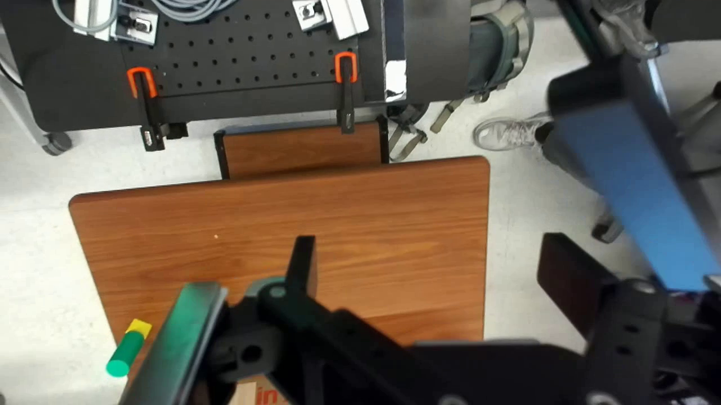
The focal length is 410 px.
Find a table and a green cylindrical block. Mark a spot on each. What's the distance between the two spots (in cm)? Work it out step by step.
Table: at (236, 219), depth ~ 58.9 cm
Green cylindrical block: at (126, 352), depth ~ 55.5 cm
Gap across the image ~ 22.4 cm
Depth gap = 58.9 - 55.5 = 3.4 cm
Straight-line distance = sqrt(gap across the image**2 + depth gap**2) = sqrt(22.4**2 + 3.4**2) = 22.7 cm
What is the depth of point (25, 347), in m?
1.450
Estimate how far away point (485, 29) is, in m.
0.887
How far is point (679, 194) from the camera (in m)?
0.193
